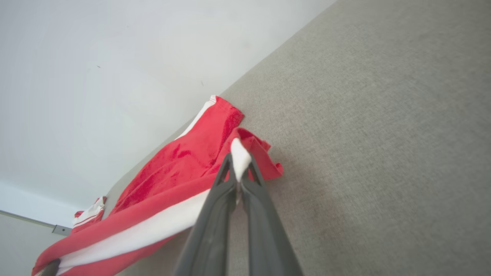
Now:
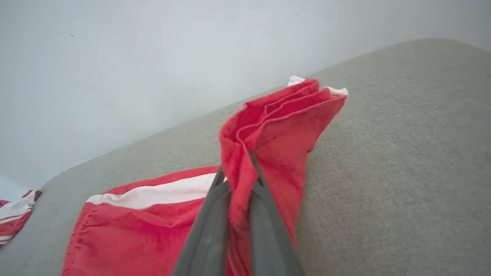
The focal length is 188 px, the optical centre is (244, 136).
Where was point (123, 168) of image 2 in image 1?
hidden
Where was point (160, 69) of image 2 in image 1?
[172, 73]
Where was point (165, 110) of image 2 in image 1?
[184, 108]
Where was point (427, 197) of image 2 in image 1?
[376, 79]
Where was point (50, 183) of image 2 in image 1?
[112, 190]
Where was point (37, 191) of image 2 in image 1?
[103, 197]
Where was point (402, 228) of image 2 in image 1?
[358, 104]
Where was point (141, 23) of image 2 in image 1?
[147, 39]
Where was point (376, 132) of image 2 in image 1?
[340, 53]
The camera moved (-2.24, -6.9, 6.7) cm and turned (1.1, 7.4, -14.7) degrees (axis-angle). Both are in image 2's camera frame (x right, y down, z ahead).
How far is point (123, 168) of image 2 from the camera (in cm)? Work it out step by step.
In image 1: hidden, so can't triangulate
Depth by eye ≈ 35.7 cm
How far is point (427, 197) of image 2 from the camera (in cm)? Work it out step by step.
In image 1: (376, 79)
Lens distortion: too large to triangulate
Depth by eye ≈ 13.9 cm
